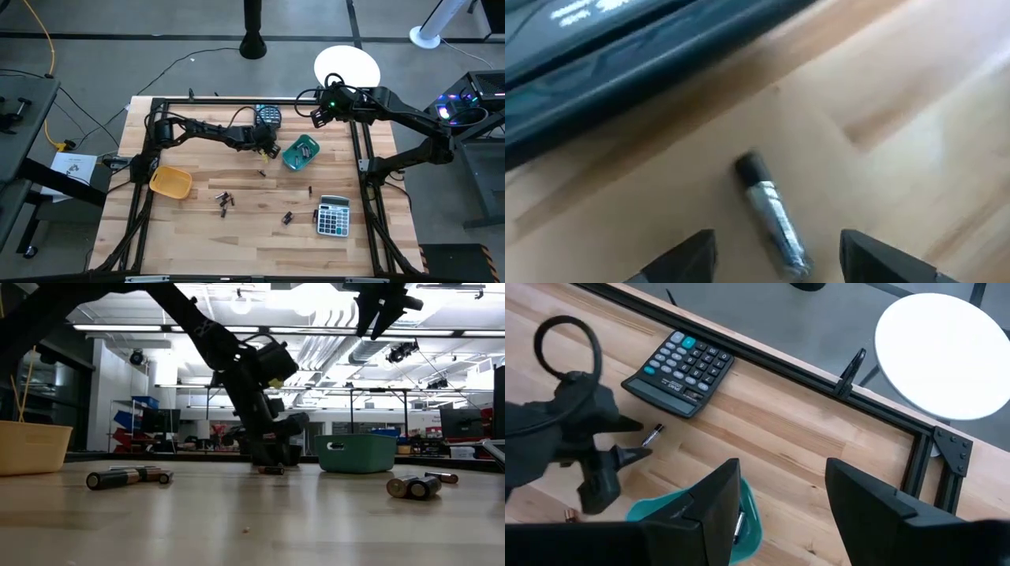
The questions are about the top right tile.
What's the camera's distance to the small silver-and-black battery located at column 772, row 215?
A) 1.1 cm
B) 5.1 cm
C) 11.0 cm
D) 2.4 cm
C
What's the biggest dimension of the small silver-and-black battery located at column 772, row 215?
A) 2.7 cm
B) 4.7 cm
B
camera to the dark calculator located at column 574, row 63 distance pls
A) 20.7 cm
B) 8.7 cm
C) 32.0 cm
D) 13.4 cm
B
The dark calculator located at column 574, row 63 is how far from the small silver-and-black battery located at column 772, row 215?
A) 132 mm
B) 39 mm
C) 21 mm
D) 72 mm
D
